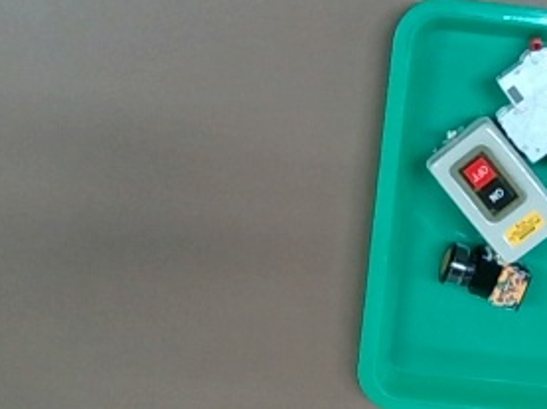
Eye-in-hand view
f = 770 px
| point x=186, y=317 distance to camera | 0.665 m |
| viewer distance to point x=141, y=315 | 0.672 m |
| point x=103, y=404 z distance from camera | 0.700 m |
